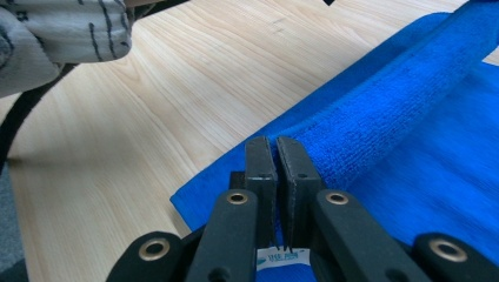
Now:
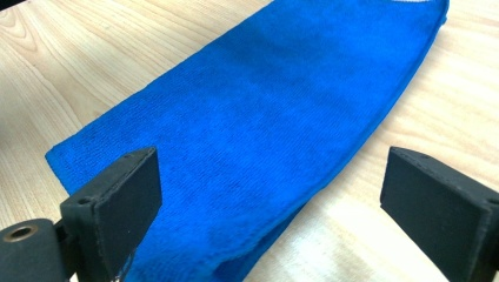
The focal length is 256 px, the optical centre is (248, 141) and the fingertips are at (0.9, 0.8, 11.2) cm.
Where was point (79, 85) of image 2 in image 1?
[189, 124]
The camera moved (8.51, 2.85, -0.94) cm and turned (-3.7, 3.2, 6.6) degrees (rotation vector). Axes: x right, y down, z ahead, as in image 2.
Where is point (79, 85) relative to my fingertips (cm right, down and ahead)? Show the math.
Match in image 1: (189, 124)
Lens distortion: small
With the camera's turn undone = (189, 124) rotated by (3.7, -3.2, -6.6) degrees = (171, 115)
Parallax in x = 171 - 79 = 92 px
Pixels from centre = 171 - 248 = -77 px
Depth = (focal length * move right - pixels from centre * move ahead) / parallax = (256 * 8.51 - (-77) * (-0.94)) / 92 = (2178.56 - 72.38) / 92 = 2106.18 / 92 = 22.9 cm
Right of the camera ~ -15.3 cm
Down from the camera ~ -5.1 cm
Offset = (right, down, depth) - fingertips = (-15.3, -5.1, 22.9) - (0.9, 0.8, 11.2) = (-16.2, -5.9, 11.7) cm
Is that point where the fingertips would close? no
